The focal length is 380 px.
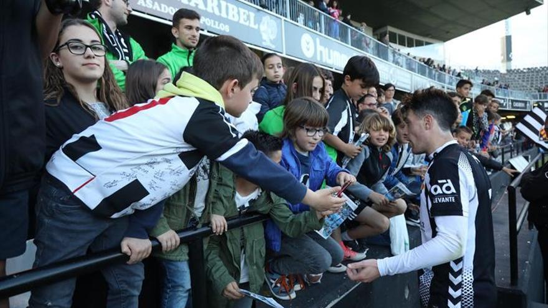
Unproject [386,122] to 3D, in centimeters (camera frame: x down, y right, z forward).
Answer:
(-33, 118, 400)

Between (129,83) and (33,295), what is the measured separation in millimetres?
1558

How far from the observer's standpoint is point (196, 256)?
176cm

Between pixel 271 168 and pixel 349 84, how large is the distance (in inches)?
101

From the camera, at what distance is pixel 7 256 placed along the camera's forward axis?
1397mm

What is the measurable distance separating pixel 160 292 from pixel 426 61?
31308mm

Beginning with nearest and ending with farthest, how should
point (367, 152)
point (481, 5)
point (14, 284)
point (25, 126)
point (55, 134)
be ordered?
point (14, 284), point (25, 126), point (55, 134), point (367, 152), point (481, 5)

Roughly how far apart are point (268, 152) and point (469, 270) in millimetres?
1384

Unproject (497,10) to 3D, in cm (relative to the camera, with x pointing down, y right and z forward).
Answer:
(-1186, 1840, 3155)

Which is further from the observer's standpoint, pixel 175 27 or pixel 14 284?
pixel 175 27

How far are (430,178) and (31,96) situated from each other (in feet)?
6.80

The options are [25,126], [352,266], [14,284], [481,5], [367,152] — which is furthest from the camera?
[481,5]

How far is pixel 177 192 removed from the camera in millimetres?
2023

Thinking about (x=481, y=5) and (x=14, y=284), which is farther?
(x=481, y=5)

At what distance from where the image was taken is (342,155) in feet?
12.6

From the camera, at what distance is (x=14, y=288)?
3.50ft

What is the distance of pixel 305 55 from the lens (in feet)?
38.5

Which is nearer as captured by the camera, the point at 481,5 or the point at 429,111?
the point at 429,111

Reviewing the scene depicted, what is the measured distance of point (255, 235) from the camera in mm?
2377

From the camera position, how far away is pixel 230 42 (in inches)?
76.2

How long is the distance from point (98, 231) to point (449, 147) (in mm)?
2003

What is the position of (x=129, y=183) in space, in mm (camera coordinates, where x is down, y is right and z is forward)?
(118, -580, 1541)

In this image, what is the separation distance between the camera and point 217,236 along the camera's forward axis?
2318 mm
